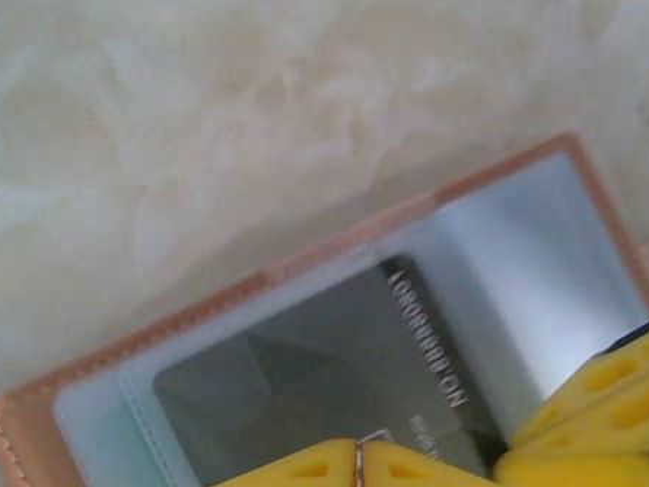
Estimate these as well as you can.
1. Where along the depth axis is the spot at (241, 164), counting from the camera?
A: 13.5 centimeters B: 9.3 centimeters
A
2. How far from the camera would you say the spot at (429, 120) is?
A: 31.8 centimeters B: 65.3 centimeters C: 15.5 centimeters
C
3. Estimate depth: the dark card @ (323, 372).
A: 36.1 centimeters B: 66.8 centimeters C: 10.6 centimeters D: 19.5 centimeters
C
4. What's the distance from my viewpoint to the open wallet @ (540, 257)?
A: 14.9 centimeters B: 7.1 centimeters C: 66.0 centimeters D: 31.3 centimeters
A
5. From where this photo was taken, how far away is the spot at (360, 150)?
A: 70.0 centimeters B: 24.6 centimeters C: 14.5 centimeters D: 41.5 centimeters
C
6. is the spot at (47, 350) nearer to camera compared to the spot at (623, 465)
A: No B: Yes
A
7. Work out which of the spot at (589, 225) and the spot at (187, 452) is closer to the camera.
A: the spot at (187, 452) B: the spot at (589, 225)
A
